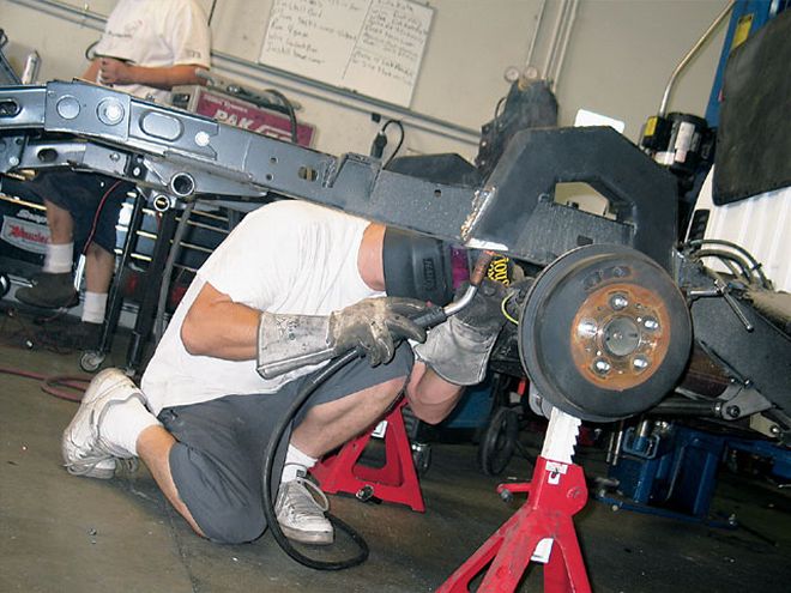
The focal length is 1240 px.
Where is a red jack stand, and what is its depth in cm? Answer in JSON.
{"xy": [375, 477], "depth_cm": 311.0}
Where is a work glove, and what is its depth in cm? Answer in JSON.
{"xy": [337, 334], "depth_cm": 226.1}
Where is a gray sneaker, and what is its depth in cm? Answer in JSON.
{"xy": [88, 427], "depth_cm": 254.7}
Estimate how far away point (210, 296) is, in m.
2.436
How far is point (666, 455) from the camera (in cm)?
383.2
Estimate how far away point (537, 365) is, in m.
1.977
